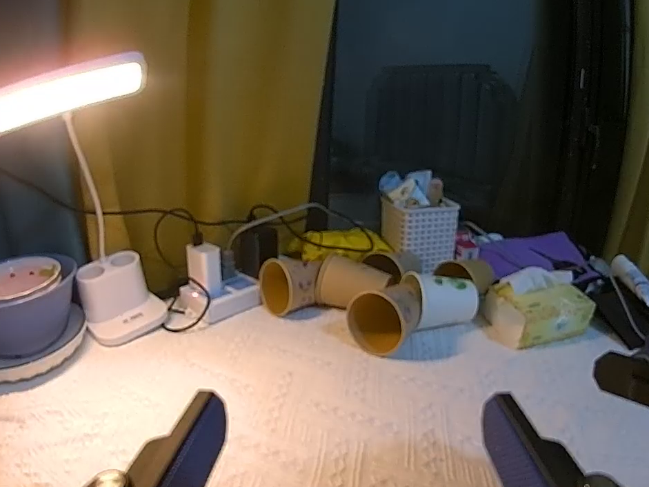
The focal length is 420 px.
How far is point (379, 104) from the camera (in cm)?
83.7
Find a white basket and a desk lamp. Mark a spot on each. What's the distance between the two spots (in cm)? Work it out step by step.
White basket: at (424, 232), depth: about 62.5 cm
Desk lamp: at (121, 310), depth: about 47.4 cm
Gap in the image plane: about 41.3 cm
Depth gap = 62.5 - 47.4 = 15.1 cm
Straight-line distance = sqrt(gap in the image plane^2 + depth gap^2) = sqrt(41.3^2 + 15.1^2) = 44.0 cm
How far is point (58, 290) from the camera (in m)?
0.37
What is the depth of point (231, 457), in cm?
31.3
